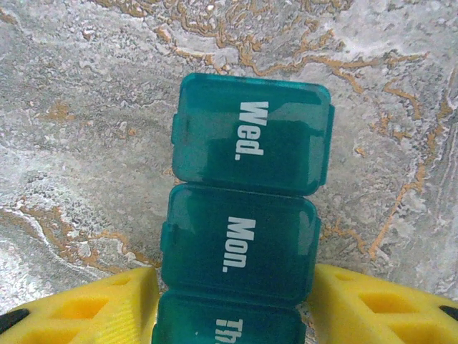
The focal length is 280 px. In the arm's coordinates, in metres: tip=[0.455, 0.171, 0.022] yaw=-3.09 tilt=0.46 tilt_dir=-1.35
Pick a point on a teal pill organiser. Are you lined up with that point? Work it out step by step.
Teal pill organiser: at (236, 245)
Spot straight below the gripper: (233, 278)
Offset right in the image ≈ 0.003 m
Offset up in the image ≈ 0.016 m
Image right, in the arm's axes = (cos(yaw), sin(yaw)) = (cos(-3.09), sin(-3.09)) = (-0.999, -0.052)
Image up, in the arm's axes = (-sin(yaw), cos(yaw)) = (0.052, -0.999)
Move = offset right · image right + offset up · image up = 0.003 · (-0.999, -0.052) + 0.016 · (0.052, -0.999) = (-0.002, -0.016) m
Goal = tip + move = (0.455, 0.171) + (-0.002, -0.016) = (0.453, 0.155) m
Distance to move = √((-0.002)² + (-0.016)²) = 0.016 m
Lined up (within 0.02 m)? 0.016 < 0.02, so yes
